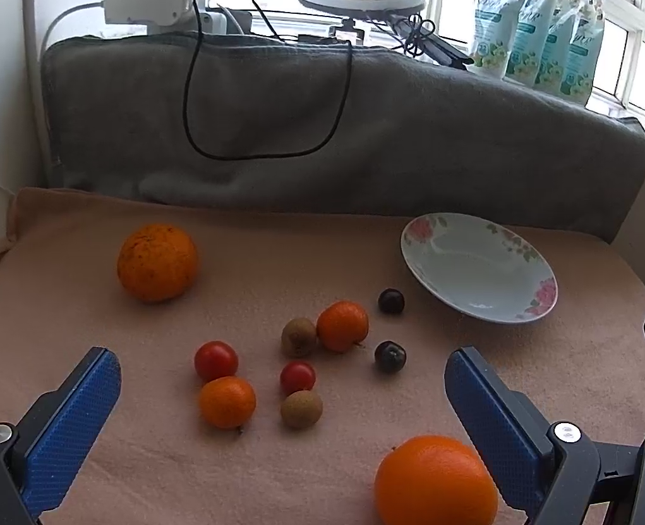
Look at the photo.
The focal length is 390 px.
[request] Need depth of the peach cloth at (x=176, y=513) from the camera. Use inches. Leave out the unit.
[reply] 7.0
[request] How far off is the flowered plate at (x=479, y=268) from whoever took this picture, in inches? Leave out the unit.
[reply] 16.0
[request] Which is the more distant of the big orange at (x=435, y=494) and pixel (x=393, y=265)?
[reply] pixel (x=393, y=265)
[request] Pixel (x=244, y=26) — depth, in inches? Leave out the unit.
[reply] 14.5
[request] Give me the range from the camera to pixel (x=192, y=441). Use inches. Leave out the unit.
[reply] 8.7
